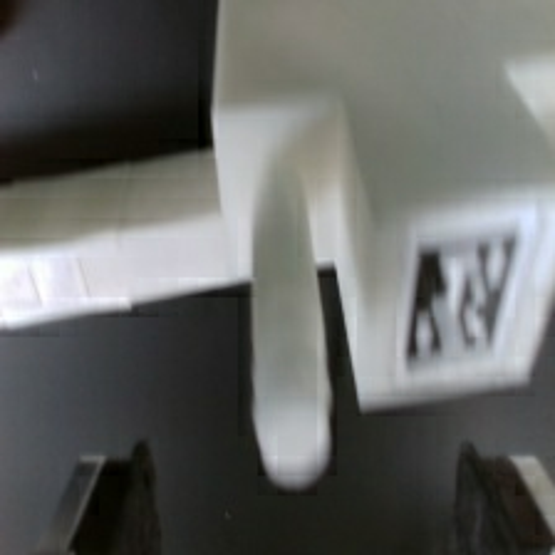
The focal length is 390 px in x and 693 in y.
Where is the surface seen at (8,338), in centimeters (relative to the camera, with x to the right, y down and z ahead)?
(-14.2, 1.9, 20.5)

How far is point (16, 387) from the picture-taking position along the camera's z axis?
218 millimetres

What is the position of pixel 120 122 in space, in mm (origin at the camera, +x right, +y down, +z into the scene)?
(-68, -36, 165)

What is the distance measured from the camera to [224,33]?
0.111 m

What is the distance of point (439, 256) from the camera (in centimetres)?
7.5

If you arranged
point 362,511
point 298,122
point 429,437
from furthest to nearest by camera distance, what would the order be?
point 362,511 > point 429,437 > point 298,122

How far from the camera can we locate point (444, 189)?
74mm

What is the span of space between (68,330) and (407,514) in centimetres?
24.4

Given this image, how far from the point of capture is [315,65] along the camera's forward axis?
0.099m

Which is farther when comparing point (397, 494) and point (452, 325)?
point (397, 494)

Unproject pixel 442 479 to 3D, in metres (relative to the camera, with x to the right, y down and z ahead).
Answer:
(0.117, 0.084, 0.285)

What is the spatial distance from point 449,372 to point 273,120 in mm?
51

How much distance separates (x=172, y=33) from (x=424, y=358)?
11.9 centimetres

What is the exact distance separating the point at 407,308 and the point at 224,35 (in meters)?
0.066

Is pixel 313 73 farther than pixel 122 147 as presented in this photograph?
No

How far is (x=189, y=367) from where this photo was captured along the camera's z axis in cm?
22.3

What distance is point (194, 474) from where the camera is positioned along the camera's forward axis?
260 mm

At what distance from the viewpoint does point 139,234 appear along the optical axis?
15.1cm

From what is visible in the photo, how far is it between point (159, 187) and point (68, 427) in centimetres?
12.6

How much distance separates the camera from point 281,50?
0.104 meters

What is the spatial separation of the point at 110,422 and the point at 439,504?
0.236 m

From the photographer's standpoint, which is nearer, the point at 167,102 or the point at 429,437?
the point at 167,102

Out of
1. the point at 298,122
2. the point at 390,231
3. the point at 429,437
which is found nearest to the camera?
the point at 390,231
